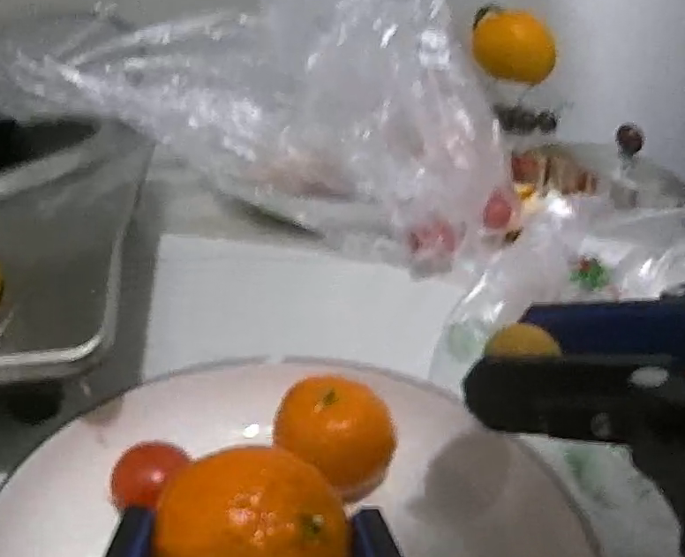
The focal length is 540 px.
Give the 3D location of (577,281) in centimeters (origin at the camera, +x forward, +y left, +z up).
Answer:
(29.8, -13.9, 0.4)

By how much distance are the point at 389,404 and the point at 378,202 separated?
200 millimetres

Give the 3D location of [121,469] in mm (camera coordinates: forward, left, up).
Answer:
(144, 66, -56)

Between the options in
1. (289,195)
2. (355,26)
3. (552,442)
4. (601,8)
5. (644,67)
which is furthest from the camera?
(644,67)

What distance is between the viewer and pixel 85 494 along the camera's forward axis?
0.471ft

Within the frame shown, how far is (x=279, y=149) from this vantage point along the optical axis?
1.202 ft

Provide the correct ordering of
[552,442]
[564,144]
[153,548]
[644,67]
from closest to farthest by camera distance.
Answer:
[153,548]
[552,442]
[564,144]
[644,67]

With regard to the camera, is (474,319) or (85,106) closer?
(474,319)

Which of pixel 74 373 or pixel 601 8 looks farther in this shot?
pixel 601 8

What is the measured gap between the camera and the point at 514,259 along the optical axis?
11.57 inches

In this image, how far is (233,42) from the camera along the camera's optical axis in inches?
16.07

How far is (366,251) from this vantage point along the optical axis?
0.37m

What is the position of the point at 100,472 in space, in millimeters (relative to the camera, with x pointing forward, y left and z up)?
(151, 77, -60)

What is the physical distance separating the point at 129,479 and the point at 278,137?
27.7 cm

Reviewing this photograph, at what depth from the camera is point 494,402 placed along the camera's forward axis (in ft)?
0.39

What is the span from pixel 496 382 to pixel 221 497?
66 millimetres

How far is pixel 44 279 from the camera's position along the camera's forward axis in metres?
0.16

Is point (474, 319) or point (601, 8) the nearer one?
point (474, 319)

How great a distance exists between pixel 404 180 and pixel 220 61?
174 mm

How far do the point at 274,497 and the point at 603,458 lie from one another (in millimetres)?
168

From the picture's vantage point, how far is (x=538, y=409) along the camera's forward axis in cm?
11.1

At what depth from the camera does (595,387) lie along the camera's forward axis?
10.1cm

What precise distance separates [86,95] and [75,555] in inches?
11.67
